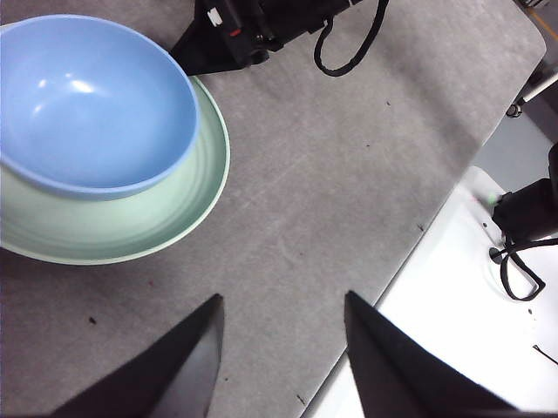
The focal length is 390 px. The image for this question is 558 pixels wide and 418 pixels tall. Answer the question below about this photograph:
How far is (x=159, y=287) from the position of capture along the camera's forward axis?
28.7cm

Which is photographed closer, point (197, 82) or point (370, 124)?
point (197, 82)

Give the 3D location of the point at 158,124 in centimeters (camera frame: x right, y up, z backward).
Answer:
(-10.1, 6.8, -31.5)

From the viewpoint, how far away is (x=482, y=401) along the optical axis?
6.8 centimetres

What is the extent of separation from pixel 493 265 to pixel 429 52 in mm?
315

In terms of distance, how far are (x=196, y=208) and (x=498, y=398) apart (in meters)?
0.25

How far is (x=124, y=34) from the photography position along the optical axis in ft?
0.95

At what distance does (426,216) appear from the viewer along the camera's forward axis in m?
0.43

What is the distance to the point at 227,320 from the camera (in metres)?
0.30

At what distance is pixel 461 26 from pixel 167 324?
2.110 ft

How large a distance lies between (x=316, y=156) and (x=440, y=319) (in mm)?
201

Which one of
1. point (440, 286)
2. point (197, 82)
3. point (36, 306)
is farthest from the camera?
point (440, 286)

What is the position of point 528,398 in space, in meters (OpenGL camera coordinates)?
(0.243, -0.189, -0.396)

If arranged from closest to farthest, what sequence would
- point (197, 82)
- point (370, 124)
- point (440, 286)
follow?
1. point (197, 82)
2. point (440, 286)
3. point (370, 124)

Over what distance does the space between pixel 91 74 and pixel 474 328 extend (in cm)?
41.6

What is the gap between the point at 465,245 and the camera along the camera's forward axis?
44.4 centimetres

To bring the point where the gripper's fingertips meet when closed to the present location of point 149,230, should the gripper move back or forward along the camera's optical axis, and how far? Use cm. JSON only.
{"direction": "forward", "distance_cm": 16.0}

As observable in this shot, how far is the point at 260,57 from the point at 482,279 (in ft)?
1.07

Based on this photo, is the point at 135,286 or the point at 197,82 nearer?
the point at 135,286

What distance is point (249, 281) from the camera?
0.32 meters

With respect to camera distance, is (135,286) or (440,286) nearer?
(135,286)

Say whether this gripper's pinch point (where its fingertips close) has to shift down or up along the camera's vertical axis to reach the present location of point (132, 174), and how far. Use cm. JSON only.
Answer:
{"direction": "up", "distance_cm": 5.6}

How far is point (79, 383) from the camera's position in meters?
0.24

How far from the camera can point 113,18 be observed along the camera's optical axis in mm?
363

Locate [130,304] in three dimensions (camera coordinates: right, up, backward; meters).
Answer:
(-0.107, -0.066, -0.274)

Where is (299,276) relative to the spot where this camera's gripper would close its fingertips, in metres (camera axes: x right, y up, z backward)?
(0.011, -0.028, -0.216)

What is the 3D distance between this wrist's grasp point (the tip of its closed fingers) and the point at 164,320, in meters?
0.18
